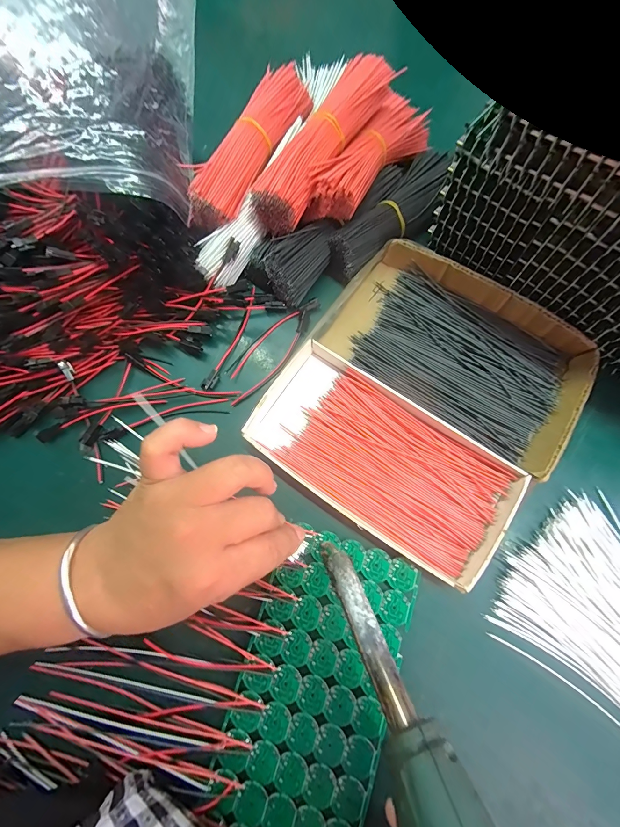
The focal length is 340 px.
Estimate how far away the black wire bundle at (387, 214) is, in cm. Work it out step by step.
Edge pixels: (328, 273), (451, 159)
Physical size: about 14.3 cm
Size in the image = sqrt((451 - 328)^2 + (273 - 159)^2) = 168 px
Distance from the camera = focal length * physical size / size in the image = 340 * 14.3 / 168 = 28.9 cm
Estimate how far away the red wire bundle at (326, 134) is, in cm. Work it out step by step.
Edge pixels: (379, 56), (261, 223)
Physical size: about 15.8 cm
Size in the image = sqrt((379 - 261)^2 + (223 - 56)^2) = 204 px
Distance from the camera = focal length * physical size / size in the image = 340 * 15.8 / 204 = 26.3 cm
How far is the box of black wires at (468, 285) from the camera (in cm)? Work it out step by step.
Edge pixels: (352, 277), (578, 420)
Physical size: about 20.9 cm
Size in the image = sqrt((578 - 352)^2 + (420 - 277)^2) = 267 px
Distance from the camera = focal length * physical size / size in the image = 340 * 20.9 / 267 = 26.6 cm
